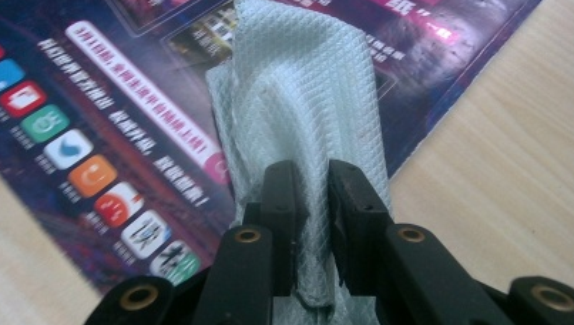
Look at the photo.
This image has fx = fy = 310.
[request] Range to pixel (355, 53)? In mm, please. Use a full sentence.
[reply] The range from the camera to pixel (355, 53) is 112mm.
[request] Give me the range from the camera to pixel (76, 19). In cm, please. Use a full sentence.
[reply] Relative to the camera, pixel (76, 19) sits at a depth of 13.4cm.
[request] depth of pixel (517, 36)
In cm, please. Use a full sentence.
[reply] Relative to the camera, pixel (517, 36) sits at a depth of 17.6cm.
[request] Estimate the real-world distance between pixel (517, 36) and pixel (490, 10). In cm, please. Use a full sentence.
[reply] The segment joining pixel (517, 36) and pixel (490, 10) has a length of 2.2cm.
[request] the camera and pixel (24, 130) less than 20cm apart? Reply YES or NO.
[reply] YES
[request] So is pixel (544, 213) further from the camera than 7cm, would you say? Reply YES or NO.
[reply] YES
